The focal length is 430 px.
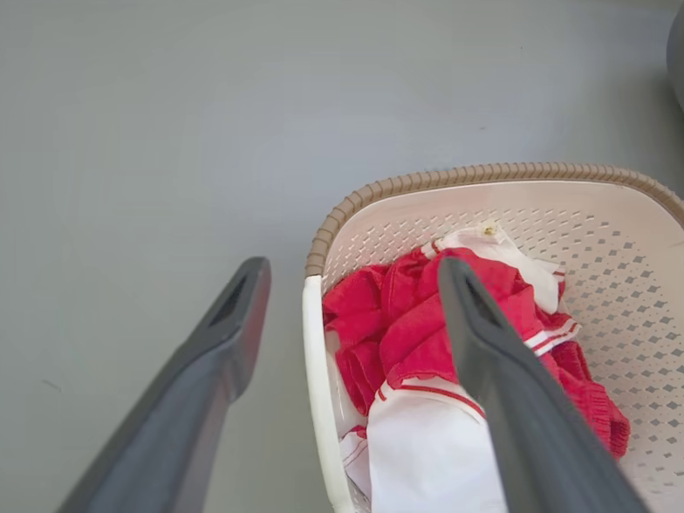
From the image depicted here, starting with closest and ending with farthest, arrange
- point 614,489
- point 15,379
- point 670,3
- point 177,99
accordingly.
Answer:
point 614,489
point 15,379
point 177,99
point 670,3

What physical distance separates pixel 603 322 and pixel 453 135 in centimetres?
23.8

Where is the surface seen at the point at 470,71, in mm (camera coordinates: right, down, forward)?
(152, -219, 500)

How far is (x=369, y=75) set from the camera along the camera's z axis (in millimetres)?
465

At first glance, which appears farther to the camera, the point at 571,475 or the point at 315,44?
the point at 315,44

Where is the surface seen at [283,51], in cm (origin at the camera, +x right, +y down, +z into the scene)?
(-6.2, -21.9, 45.0)

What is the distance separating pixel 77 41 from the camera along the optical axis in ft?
1.315

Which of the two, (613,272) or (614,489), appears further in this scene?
(613,272)

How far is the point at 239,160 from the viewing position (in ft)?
1.310

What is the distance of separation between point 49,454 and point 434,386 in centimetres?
27.3

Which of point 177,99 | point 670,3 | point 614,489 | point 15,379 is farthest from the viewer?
point 670,3

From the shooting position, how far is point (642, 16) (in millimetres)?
614

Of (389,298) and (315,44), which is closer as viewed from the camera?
(389,298)

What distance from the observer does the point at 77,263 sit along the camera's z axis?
0.339 meters

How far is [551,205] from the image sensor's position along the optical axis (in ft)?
1.031

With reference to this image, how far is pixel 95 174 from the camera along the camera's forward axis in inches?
14.37

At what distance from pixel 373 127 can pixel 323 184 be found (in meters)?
0.090

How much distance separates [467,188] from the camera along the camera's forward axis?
0.899 ft

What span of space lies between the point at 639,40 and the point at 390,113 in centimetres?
42.9

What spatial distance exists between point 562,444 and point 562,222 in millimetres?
303

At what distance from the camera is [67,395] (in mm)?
309

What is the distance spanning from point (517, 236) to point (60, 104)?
1.370 ft

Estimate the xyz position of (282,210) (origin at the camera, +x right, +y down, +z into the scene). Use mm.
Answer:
(-55, -42, 392)
